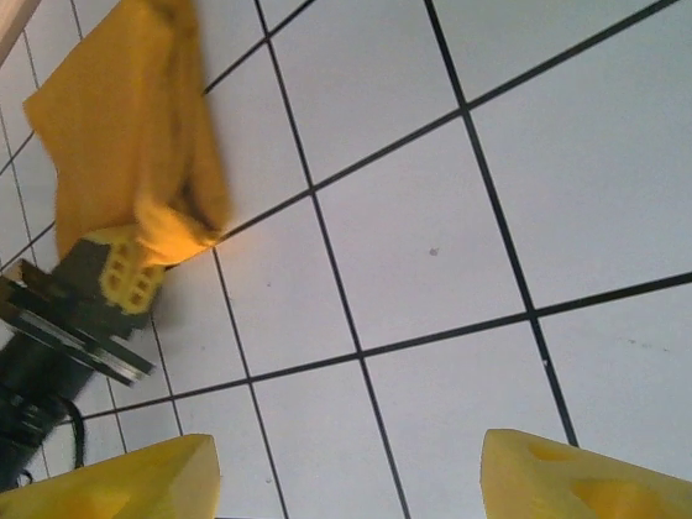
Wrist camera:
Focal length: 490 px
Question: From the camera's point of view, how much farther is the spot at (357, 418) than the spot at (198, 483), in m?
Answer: 0.201 metres

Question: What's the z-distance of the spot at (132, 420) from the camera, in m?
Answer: 0.433 metres

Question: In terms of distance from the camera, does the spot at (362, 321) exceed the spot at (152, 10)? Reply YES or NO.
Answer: NO

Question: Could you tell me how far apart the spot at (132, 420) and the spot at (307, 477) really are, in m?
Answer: 0.209 metres

